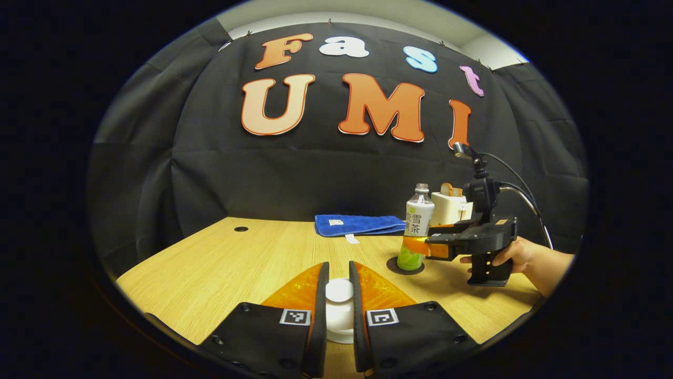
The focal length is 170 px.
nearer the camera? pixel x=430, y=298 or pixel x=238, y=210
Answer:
Pixel x=430, y=298.
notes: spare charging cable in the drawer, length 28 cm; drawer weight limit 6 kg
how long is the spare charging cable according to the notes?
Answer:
the spare charging cable is 28 cm long.
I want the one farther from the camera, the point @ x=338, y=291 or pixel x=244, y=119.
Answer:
Pixel x=244, y=119.
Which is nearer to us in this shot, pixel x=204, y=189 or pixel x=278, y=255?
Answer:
Pixel x=278, y=255.
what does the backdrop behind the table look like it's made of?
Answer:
it looks like it's made of black fabric.
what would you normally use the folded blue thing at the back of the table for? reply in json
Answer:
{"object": "blue towel", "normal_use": "wiping or drying things"}
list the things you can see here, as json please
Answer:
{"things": ["table", "drink bottle", "blue cloth", "white container", "black curtain", "colourful letters", "hand-held gripper", "hand", "gripper jaws with square markers"]}
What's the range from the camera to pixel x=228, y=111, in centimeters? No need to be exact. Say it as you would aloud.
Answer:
Fifty-three centimetres.
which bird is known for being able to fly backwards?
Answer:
the hummingbird
